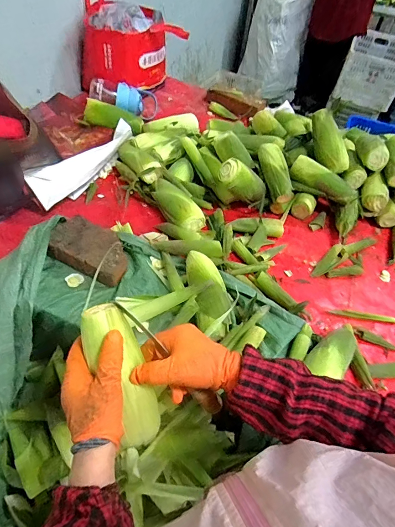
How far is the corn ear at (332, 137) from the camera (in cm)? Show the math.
Edge pixels: (318, 110), (337, 174)
Actual size: about 19.2 cm
Size in pixels = sqrt((337 - 318)^2 + (174 - 110)^2) = 67 px
Focal length: about 330 px
Depth = focal length * actual size / size in pixels = 330 * 19.2 / 67 = 94.6 cm
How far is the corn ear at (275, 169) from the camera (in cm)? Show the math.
Edge pixels: (267, 143), (284, 202)
Actual size: about 17.3 cm
Size in pixels = sqrt((284 - 267)^2 + (202 - 143)^2) = 61 px
Depth = focal length * actual size / size in pixels = 330 * 17.3 / 61 = 93.6 cm
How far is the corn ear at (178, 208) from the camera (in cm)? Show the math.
Edge pixels: (155, 182), (198, 231)
Actual size: about 16.9 cm
Size in pixels = sqrt((198 - 155)^2 + (231 - 182)^2) = 65 px
Depth = focal length * actual size / size in pixels = 330 * 16.9 / 65 = 85.8 cm
